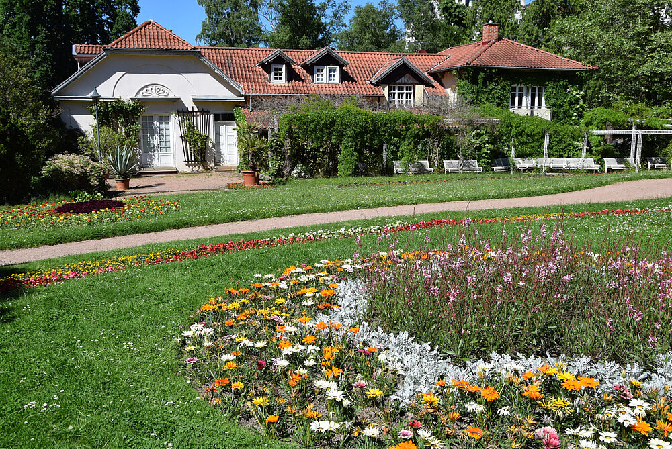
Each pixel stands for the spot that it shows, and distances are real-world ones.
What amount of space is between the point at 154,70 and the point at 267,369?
22610mm

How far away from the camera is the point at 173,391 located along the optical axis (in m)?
4.14

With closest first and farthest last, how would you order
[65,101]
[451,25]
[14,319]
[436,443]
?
[436,443], [14,319], [65,101], [451,25]

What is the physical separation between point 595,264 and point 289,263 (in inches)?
151

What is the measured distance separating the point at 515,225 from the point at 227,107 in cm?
1850

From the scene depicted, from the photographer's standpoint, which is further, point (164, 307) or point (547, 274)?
point (164, 307)

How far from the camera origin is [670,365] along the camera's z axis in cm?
387

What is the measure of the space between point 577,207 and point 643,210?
130 cm

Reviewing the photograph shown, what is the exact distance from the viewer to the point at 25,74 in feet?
73.7

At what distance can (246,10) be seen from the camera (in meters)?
49.0

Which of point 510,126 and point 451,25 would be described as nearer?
point 510,126

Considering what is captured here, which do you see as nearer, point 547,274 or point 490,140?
point 547,274

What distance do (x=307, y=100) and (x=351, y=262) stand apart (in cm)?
1827

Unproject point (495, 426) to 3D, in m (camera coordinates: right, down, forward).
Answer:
(1.02, 1.29, 3.48)

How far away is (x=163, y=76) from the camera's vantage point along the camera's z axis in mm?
24250

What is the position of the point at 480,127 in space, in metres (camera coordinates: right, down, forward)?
(6.37, -4.28, 24.14)

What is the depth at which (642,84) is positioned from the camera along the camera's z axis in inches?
1179

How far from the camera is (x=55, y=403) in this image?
3.99m

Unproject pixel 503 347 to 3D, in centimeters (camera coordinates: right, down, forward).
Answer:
(133, 98, 434)

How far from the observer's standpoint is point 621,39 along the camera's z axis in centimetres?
2952

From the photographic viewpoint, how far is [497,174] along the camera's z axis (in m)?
23.0

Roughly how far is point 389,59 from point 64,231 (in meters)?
24.2

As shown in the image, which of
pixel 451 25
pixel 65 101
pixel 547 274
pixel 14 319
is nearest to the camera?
pixel 547 274
